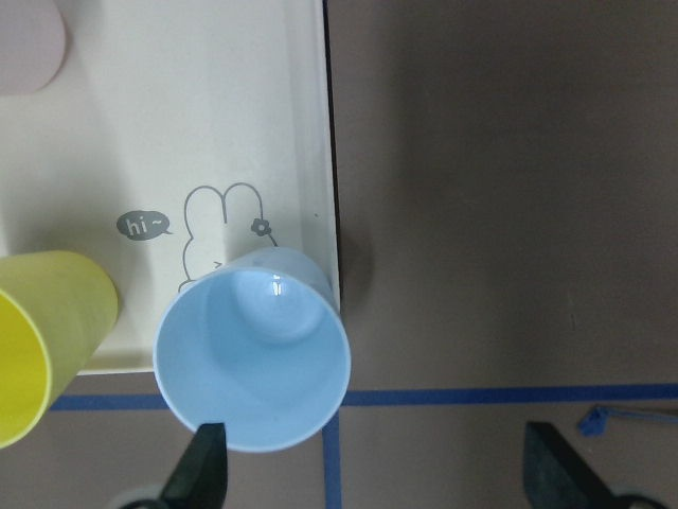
Find the gripper displacement, left-right and up-down in the camera view, that aligns it with the cup located at (x=252, y=354).
[A] 0.057 meters left; 0.000 meters up [B] 0.057 meters right; 0.000 meters up
Answer:
A
Operator check: the small grey speech bubble located at (x=140, y=225) left or right of TCP?
[A] right [B] left
Answer:
B
How far forward along the approach axis does the cup located at (x=252, y=354) sit relative to the gripper's fingertips?
[A] 0.164 meters [B] 0.081 meters [C] 0.333 meters
Answer:
B
Approach-axis distance from fingertips to the small grey speech bubble located at (x=140, y=225), please.
[A] 0.048 meters [B] 0.016 meters [C] 0.084 meters [D] 0.028 meters
Answer:
C
